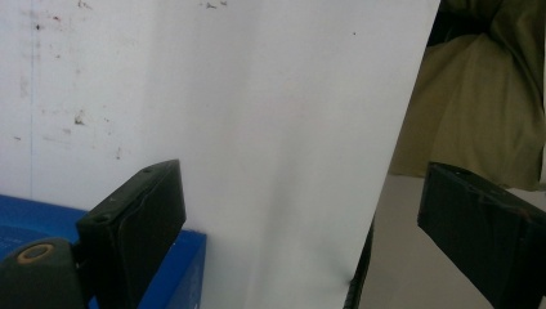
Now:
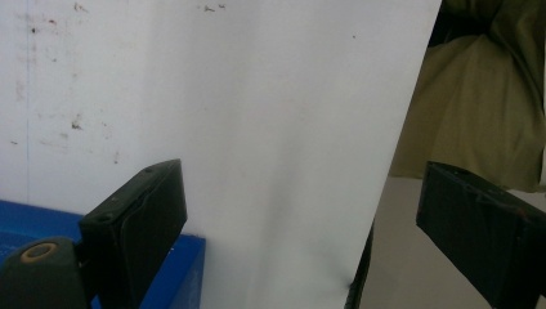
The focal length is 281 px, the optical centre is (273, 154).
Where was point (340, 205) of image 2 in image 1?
[340, 201]
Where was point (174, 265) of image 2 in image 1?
[175, 260]
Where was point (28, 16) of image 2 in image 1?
[33, 12]
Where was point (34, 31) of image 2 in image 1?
[38, 28]
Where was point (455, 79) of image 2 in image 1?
[455, 77]
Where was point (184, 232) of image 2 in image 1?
[185, 228]
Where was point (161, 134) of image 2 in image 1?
[163, 130]
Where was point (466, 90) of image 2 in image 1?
[466, 89]
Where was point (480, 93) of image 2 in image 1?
[480, 91]
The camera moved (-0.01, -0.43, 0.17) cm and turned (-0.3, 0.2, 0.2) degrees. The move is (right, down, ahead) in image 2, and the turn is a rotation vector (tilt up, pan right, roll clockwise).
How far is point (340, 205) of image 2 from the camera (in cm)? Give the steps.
Match in image 1: (340, 201)
Lens distortion: small
Corrected for the turn = (340, 201) rotated by (0.3, -0.2, -0.2) degrees = (339, 199)
Parallax in y = 199 - 205 = -6 px, too small to triangulate
Depth by eye ≈ 23.4 cm
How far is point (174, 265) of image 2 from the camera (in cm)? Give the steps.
Match in image 1: (175, 260)
Lens distortion: small
Corrected for the turn = (175, 260) rotated by (0.3, -0.2, -0.2) degrees = (174, 259)
Parallax in y = 259 - 265 = -6 px, too small to triangulate
Depth by eye ≈ 20.6 cm
